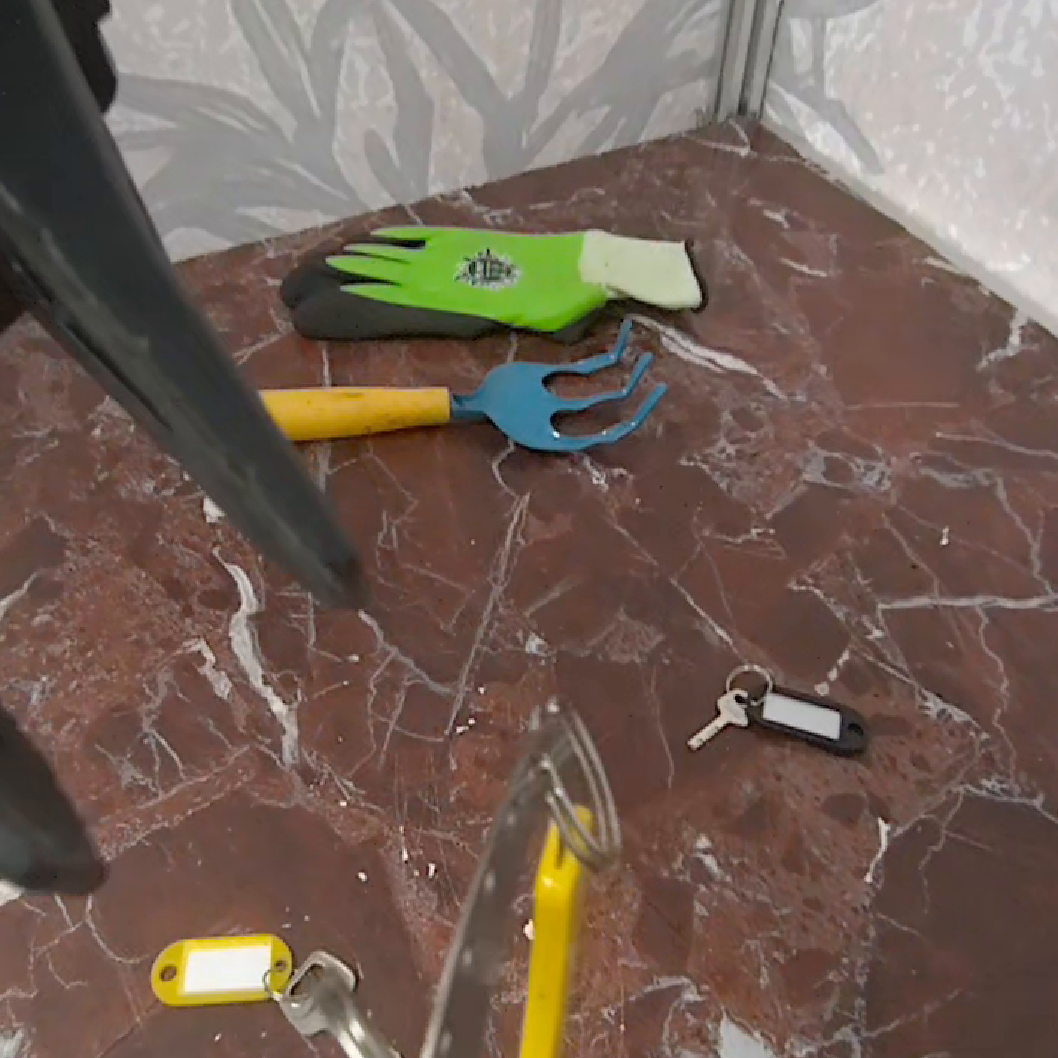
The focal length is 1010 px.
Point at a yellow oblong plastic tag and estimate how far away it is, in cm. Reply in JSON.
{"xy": [221, 972], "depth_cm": 35.1}
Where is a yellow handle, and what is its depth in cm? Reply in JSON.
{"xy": [371, 412], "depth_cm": 52.6}
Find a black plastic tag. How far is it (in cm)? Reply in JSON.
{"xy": [790, 721], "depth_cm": 40.5}
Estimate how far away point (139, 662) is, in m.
0.445
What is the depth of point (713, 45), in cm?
77.7
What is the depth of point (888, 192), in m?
0.703
